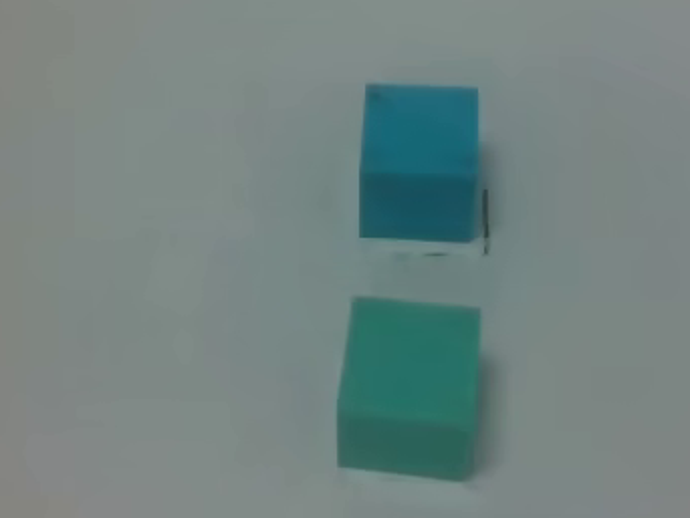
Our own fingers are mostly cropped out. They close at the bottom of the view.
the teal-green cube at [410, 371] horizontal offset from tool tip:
right by 3 centimeters
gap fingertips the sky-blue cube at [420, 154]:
30 centimeters
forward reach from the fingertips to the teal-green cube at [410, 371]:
22 centimeters
